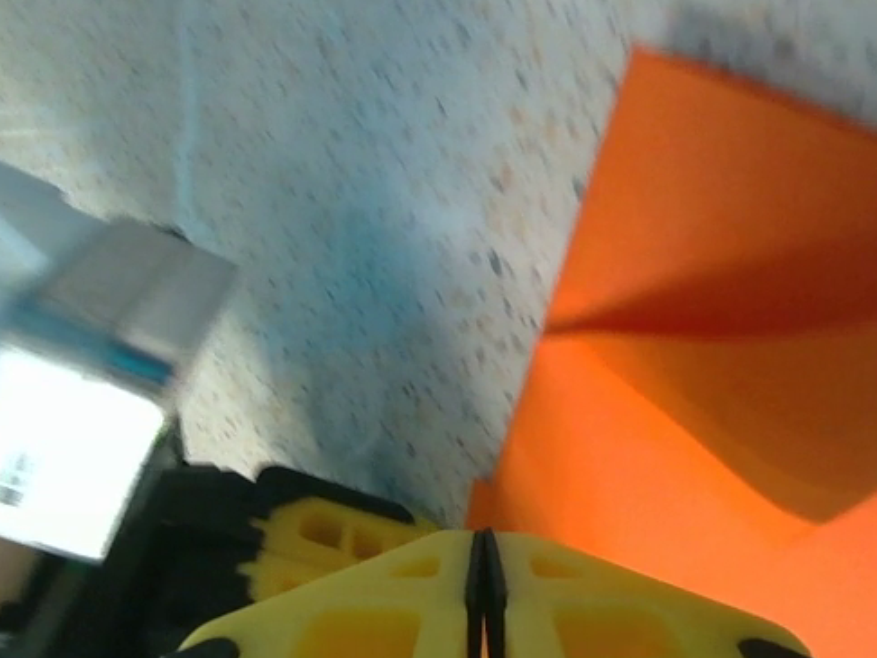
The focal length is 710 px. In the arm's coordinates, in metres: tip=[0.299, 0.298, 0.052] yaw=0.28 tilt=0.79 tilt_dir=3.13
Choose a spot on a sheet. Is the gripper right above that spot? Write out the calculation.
Sheet: at (760, 402)
Going straight down, the gripper lands at: (659, 452)
Error right in the picture ≈ 0.017 m
Error up in the picture ≈ 0.014 m
Picture right, in the arm's axes = (cos(yaw), sin(yaw)) = (cos(0.28), sin(0.28)) = (0.961, 0.276)
Picture up, in the arm's axes = (-sin(yaw), cos(yaw)) = (-0.276, 0.961)
Move = error right · picture right + error up · picture up = 0.017 · (0.961, 0.276) + 0.014 · (-0.276, 0.961) = (0.012, 0.018) m
Target = tip + move = (0.299, 0.298) + (0.012, 0.018) = (0.311, 0.316) m
Length of the move = √(0.012² + 0.018²) = 0.022 m
Lined up (within 0.02 m)? 0.022 ≥ 0.02, so no
